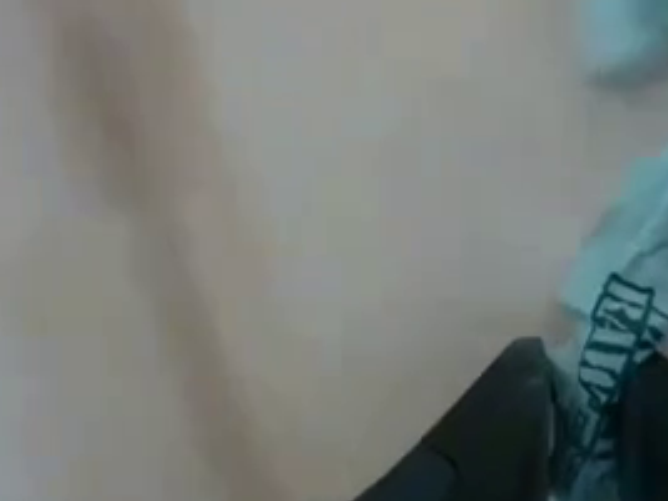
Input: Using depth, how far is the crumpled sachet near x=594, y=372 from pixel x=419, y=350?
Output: Roughly 2.8 centimetres.
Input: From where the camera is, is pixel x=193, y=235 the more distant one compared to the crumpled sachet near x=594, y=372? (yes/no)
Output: Yes.
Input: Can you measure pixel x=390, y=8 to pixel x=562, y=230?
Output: Roughly 4.4 centimetres.
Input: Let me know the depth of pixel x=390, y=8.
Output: Roughly 12.6 centimetres.
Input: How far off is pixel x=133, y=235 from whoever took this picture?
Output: Roughly 12.9 centimetres.
